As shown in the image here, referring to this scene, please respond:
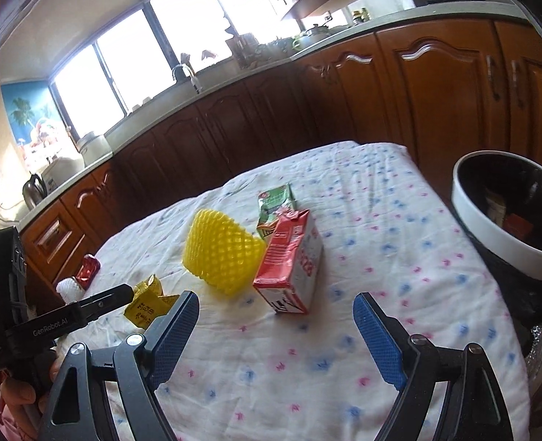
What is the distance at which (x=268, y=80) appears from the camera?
130.3 centimetres

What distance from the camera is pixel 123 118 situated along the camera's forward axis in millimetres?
1673

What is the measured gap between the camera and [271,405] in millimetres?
119

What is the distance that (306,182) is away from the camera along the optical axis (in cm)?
34.1

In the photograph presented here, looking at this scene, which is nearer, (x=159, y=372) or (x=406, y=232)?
(x=159, y=372)

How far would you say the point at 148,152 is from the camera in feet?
4.450

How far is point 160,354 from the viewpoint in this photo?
0.065 metres

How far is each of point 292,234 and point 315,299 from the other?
5.9 centimetres

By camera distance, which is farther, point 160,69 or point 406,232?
point 160,69

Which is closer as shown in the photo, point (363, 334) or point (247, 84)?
point (363, 334)

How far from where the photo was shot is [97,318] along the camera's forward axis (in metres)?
0.128

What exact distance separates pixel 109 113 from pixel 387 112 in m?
2.388

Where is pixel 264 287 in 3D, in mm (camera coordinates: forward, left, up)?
(162, 5, -49)

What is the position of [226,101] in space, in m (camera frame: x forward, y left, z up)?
(1.327, 0.296, 0.790)

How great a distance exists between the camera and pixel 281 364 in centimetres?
14.4

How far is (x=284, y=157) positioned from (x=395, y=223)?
4.788 ft

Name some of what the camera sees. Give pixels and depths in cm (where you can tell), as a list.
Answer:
- white-rimmed trash bin [506, 218]
- white foam net [68, 288]
- green carton [275, 207]: 28.0 cm
- yellow foam fruit net [222, 253]
- red wrapper [89, 270]: 43.7 cm

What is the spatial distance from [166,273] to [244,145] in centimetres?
133.1
